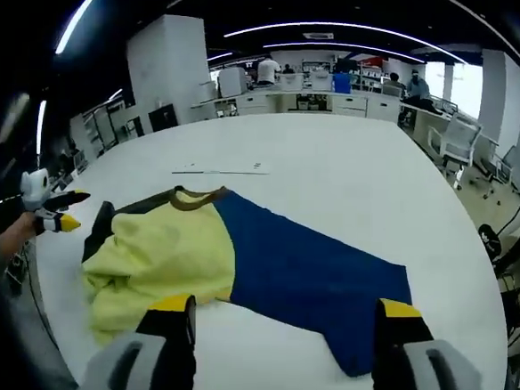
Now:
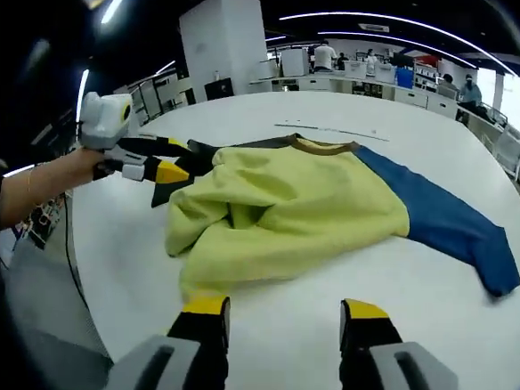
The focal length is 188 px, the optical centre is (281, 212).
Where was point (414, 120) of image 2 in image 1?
[325, 135]
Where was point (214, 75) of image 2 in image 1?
[156, 102]
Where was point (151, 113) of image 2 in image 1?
[106, 141]
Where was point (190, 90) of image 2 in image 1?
[138, 118]
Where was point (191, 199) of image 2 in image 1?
[87, 272]
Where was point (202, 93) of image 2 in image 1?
[147, 121]
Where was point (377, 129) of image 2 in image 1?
[265, 161]
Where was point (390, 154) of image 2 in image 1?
[260, 194]
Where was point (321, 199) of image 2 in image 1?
[155, 269]
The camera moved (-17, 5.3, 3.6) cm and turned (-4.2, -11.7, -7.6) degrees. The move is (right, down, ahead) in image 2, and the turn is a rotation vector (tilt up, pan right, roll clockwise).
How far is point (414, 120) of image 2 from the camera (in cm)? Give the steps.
Match in image 1: (325, 135)
Lens distortion: too large to triangulate
Depth by eye ≈ 47.1 cm
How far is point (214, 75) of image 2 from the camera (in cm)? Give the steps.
Match in image 1: (156, 102)
Lens distortion: too large to triangulate
Depth by eye ≈ 215.6 cm
